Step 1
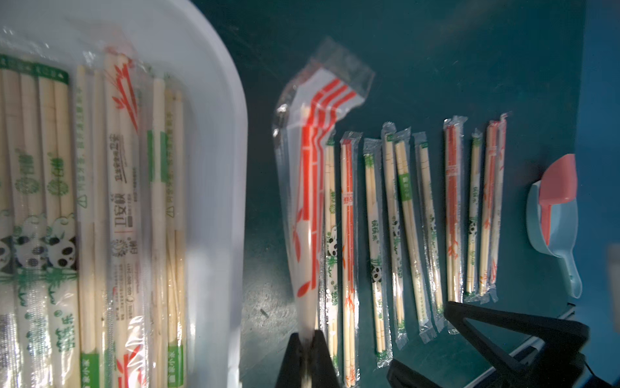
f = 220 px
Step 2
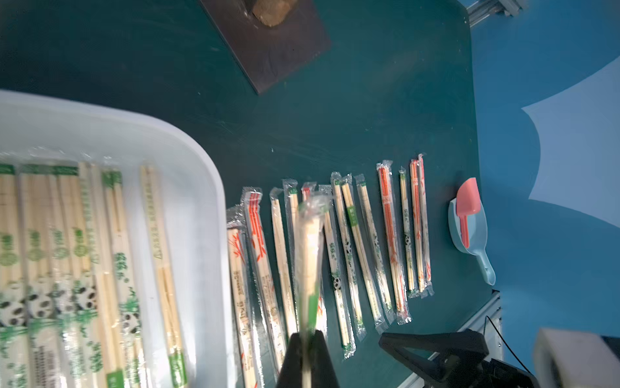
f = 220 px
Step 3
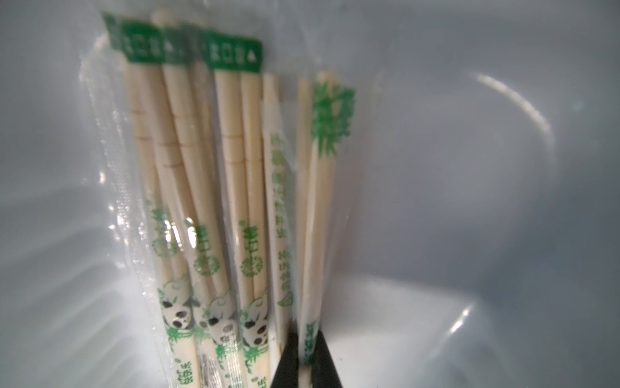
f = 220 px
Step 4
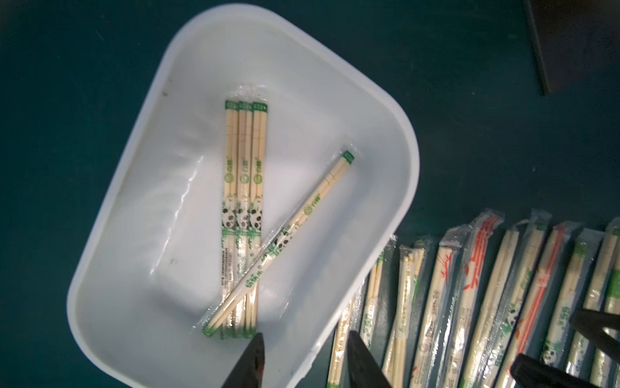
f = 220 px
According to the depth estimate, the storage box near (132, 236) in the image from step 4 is 176 millimetres from the camera.
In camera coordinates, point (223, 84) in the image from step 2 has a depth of 223 millimetres.
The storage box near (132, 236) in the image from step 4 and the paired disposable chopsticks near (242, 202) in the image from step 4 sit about 92 millimetres from each other.
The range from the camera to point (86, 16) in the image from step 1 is 107 millimetres.
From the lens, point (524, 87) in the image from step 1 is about 335 millimetres away.
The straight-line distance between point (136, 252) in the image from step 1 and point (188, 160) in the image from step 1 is 62 millimetres.
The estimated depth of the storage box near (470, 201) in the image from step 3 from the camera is 61 millimetres.
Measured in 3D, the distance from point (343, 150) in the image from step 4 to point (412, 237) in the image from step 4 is 99 millimetres.
